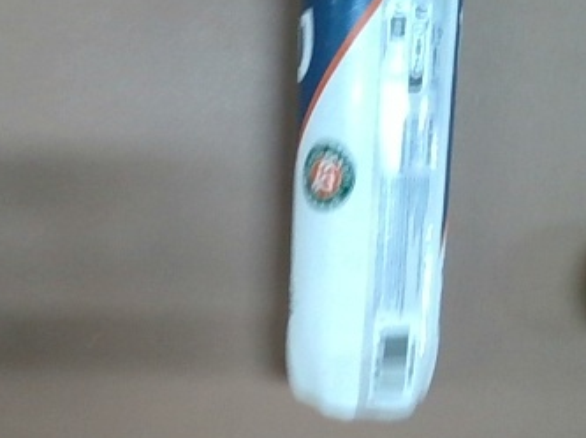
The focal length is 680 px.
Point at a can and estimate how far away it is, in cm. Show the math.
Location: (382, 9)
Opposite edges: (296, 179), (447, 187)
Apparent size = sqrt((447 - 296)^2 + (187 - 179)^2) = 151 px
Real size: about 6.9 cm
Distance from the camera = focal length * real size / apparent size = 680 * 6.9 / 151 = 31.1 cm
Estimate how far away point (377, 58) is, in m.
0.293
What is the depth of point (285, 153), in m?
0.371
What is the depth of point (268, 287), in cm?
38.5
